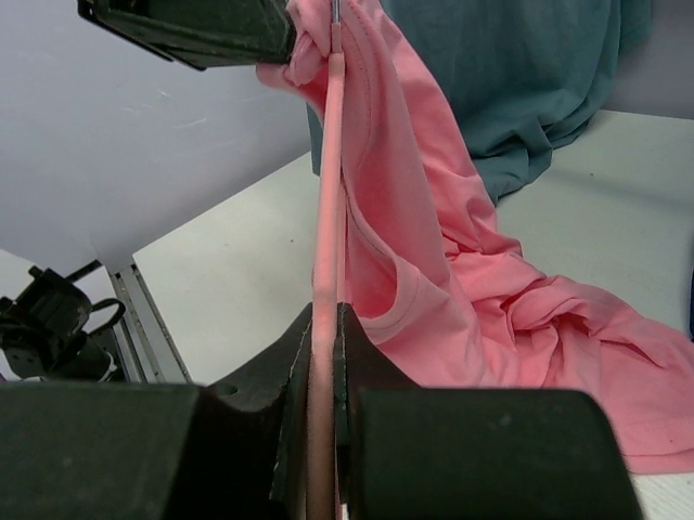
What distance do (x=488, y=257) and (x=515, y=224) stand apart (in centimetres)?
14.7

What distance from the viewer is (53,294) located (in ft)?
1.42

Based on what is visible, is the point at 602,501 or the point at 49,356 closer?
the point at 602,501

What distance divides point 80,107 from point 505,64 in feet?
2.06

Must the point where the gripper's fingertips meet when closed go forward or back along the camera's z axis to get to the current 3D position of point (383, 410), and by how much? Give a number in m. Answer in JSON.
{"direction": "back", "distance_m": 0.113}

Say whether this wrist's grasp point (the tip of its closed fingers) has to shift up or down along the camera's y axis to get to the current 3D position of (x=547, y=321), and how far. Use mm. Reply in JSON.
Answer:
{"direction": "down", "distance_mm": 30}

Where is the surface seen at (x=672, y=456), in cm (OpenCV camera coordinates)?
(21.6, 12.6, 27.9)

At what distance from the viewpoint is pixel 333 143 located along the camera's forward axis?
153 millimetres

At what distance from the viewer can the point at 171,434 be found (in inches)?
1.46

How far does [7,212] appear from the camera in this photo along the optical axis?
2.136 ft

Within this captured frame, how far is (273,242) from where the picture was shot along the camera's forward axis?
25.27 inches

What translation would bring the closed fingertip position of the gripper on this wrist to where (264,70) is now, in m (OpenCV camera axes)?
(-0.028, -0.097, 0.025)

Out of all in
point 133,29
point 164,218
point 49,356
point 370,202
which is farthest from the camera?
point 164,218

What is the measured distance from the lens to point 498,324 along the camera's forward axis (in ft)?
1.19

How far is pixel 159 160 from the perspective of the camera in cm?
74.8

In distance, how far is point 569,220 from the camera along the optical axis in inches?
19.02

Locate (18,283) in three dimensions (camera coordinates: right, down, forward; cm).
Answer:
(-32.1, 1.7, 40.9)

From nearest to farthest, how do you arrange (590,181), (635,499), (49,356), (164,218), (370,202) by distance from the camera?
(635,499)
(370,202)
(49,356)
(590,181)
(164,218)

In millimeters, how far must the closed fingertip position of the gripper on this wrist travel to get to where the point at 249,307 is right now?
407

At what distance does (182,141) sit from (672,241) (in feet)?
2.40

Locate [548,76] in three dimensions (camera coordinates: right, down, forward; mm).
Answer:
(268, -254, 561)

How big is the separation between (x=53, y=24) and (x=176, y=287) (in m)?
0.41

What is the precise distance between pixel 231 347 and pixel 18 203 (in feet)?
1.49

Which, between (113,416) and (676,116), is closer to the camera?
(113,416)

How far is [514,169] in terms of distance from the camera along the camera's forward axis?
1.831 feet

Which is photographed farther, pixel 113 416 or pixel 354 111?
pixel 354 111

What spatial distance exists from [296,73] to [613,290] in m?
0.36
